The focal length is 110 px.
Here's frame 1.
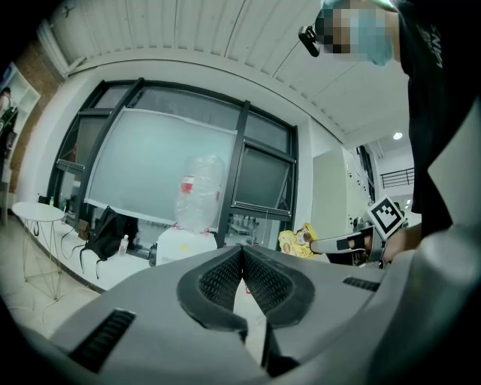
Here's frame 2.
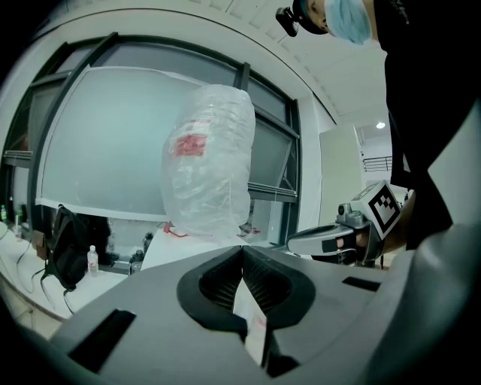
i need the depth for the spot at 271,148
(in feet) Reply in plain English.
The depth is 4.6 feet.
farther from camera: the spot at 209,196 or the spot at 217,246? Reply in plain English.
Looks like the spot at 217,246.
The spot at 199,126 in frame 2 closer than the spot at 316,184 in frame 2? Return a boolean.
true
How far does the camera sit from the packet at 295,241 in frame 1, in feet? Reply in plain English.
0.7 feet.
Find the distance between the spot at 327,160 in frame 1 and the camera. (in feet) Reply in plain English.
Roughly 3.9 feet from the viewpoint.
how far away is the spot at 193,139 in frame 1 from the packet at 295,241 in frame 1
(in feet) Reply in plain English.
roughly 4.8 feet
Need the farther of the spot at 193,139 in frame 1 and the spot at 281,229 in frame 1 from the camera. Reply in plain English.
That would be the spot at 281,229 in frame 1.
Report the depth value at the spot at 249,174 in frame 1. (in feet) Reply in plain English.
I'd say 5.0 feet.
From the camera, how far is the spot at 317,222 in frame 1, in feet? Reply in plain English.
Depth: 3.9 feet.
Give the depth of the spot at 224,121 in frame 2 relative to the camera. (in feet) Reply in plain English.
I'd estimate 0.9 feet.
